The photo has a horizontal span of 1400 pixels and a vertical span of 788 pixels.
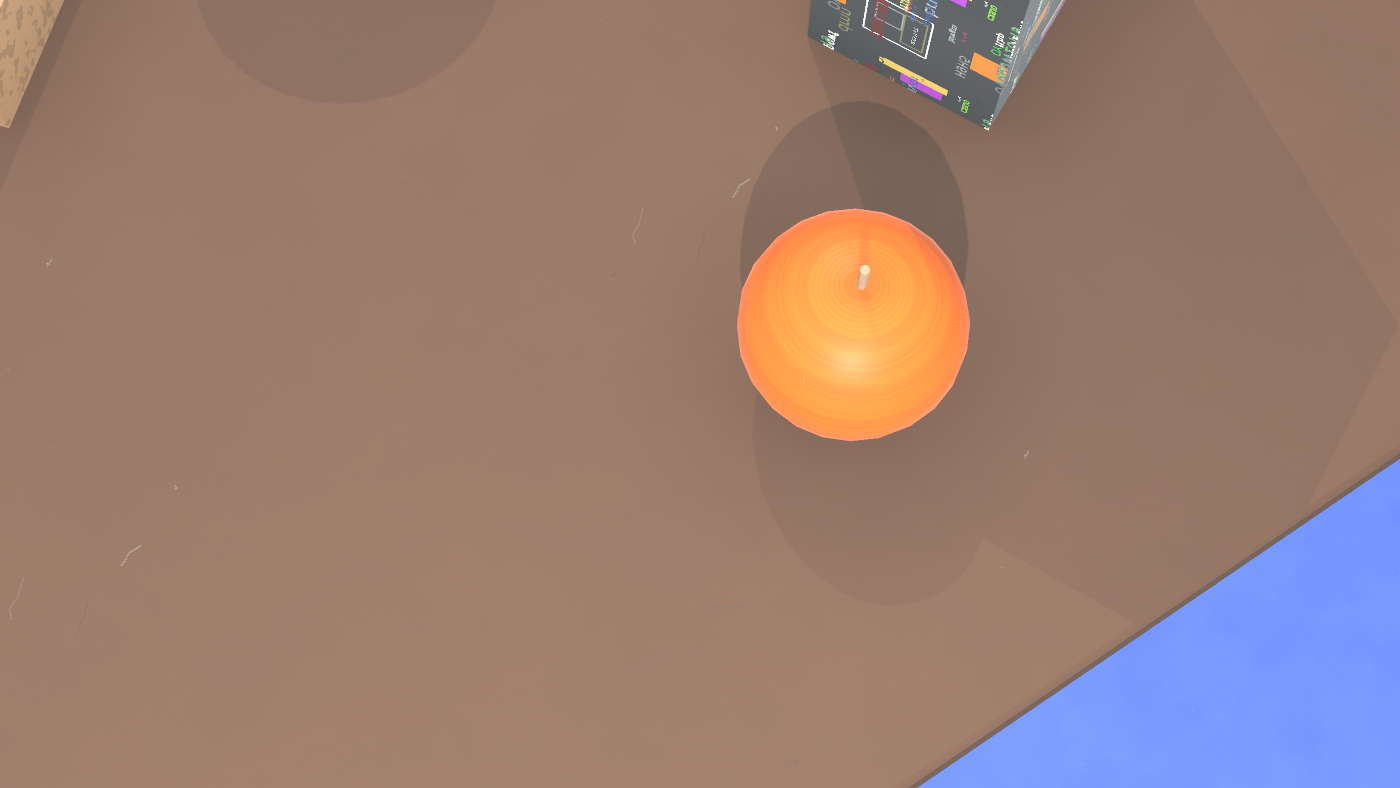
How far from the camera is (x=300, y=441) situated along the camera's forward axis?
0.546m

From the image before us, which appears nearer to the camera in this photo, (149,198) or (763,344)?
(763,344)

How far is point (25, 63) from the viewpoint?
574 mm

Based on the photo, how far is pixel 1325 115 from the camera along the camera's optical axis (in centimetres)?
58.0

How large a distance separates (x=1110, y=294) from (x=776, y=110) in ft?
0.358

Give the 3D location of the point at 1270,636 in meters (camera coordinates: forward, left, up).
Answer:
(1.423, -0.406, -0.173)

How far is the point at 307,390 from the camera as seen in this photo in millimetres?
550

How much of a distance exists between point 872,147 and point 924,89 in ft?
0.074

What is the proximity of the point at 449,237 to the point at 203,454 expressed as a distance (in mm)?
91

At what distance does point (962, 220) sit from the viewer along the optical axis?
56.8cm

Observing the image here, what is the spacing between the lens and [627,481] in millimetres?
543

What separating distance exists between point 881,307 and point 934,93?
10.1cm

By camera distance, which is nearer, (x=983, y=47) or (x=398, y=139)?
(x=983, y=47)

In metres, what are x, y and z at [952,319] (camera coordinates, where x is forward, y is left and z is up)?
(0.509, -0.064, 0.019)

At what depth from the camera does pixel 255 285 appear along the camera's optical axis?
0.560 m

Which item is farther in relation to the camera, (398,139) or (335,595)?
(398,139)

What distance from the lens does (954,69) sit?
55.7 cm

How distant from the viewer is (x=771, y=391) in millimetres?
516

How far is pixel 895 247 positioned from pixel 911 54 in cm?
8.1

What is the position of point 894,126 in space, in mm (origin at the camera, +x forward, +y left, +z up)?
(578, -56, 77)

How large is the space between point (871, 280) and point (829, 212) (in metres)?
0.030
